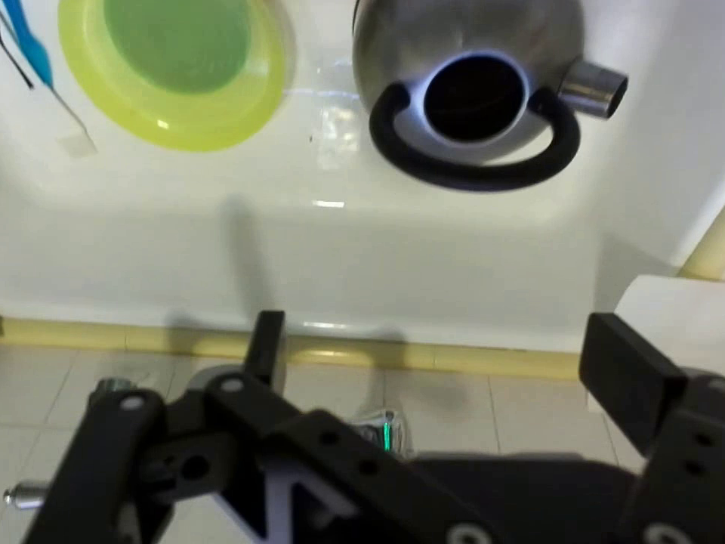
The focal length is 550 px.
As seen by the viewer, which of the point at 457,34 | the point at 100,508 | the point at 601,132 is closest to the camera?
the point at 100,508

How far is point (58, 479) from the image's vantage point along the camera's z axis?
0.085m

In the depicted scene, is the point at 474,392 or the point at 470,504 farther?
the point at 474,392

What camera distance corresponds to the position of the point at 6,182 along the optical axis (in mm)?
527

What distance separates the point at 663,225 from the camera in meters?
0.494

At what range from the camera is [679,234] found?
0.486 metres

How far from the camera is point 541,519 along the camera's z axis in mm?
85

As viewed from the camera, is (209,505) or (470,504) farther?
(209,505)

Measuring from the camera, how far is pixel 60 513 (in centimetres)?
7.8

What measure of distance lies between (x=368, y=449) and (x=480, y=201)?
19.93 inches

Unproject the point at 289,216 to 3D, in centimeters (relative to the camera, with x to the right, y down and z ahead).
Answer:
(-7.6, -5.8, 56.9)

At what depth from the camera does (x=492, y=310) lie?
0.570 m

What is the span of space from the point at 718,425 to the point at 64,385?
56.5 cm

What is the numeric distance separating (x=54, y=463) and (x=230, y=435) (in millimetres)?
467

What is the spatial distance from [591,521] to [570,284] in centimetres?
51.6

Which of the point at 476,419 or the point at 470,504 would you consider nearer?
the point at 470,504

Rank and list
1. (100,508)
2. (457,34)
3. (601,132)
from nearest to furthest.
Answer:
(100,508)
(457,34)
(601,132)

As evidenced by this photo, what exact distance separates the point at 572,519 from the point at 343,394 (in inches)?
18.99

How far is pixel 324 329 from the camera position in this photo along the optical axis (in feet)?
1.874

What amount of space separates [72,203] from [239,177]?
17.9 centimetres

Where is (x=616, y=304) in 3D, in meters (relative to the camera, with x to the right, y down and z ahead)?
(0.240, 0.031, 0.542)

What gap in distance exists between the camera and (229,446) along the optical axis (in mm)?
111

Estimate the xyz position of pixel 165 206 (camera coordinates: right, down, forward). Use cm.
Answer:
(-20.3, -6.8, 56.1)
